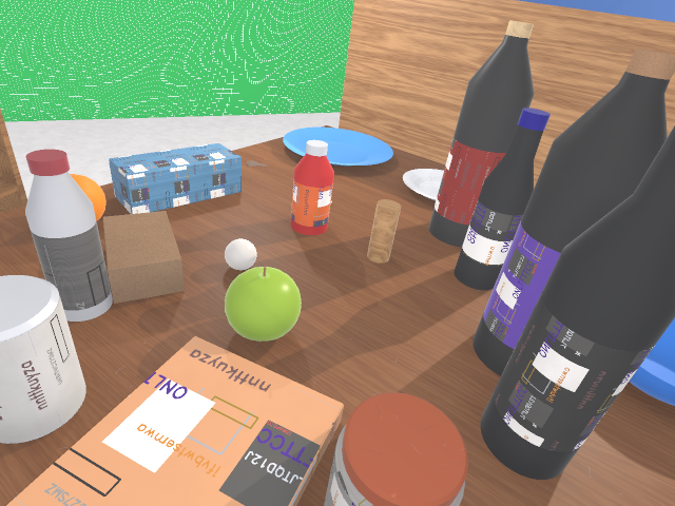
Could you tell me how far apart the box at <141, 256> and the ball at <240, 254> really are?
About 11.1 cm
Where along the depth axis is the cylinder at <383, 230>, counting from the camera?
About 57.0 cm
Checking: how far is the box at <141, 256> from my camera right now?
About 46.4 cm
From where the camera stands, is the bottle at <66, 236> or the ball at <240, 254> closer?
The bottle
